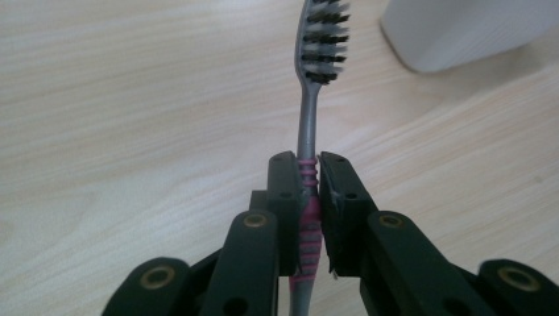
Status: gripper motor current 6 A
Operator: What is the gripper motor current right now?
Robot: The gripper motor current is 6 A.
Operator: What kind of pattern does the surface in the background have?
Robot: It has a light wood-grain pattern.
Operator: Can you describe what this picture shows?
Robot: A black gripper is holding a grey and pink toothbrush above a light wood-grain surface, with part of a pale object at the top right.
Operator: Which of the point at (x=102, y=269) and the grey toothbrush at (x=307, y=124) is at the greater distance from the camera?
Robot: The point at (x=102, y=269).
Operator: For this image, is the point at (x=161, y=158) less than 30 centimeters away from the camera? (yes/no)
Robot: Yes.
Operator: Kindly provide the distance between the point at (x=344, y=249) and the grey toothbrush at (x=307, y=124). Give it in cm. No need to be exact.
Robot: 5 centimeters.
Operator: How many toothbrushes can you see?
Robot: There is one toothbrush.
